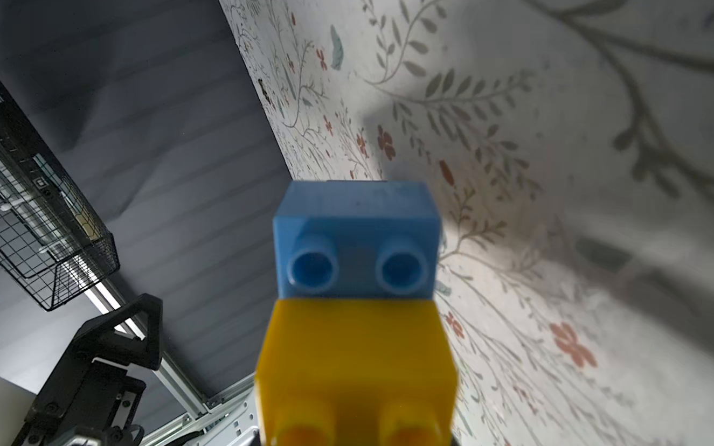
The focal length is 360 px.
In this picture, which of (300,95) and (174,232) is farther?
(174,232)

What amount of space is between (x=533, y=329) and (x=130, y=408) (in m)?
0.305

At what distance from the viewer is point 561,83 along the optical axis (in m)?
0.072

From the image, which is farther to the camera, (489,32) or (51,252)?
(51,252)

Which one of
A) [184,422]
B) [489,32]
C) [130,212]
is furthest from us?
[184,422]

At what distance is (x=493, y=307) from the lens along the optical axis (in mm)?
141

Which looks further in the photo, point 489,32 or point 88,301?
point 88,301

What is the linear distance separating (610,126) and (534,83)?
0.018m

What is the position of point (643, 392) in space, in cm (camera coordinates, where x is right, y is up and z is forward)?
(7.0, -3.9, 8.8)

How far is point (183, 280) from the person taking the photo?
2.234ft

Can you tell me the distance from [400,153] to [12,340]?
75.7 centimetres

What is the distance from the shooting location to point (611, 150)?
0.224 ft

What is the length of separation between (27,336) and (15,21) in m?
0.452

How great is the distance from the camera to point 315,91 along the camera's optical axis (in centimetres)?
24.6

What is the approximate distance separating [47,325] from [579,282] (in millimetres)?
782

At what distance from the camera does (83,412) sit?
259 mm

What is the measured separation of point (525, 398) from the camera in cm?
15.0

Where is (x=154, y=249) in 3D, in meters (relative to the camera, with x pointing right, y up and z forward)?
(-0.356, -0.043, 0.640)

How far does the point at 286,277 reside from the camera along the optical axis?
0.081m

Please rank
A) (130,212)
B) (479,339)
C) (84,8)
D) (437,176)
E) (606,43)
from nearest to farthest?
1. (606,43)
2. (437,176)
3. (479,339)
4. (84,8)
5. (130,212)

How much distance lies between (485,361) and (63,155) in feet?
2.099

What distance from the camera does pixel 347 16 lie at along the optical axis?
149 mm

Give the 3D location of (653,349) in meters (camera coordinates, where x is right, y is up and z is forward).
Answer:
(0.065, -0.026, 0.080)
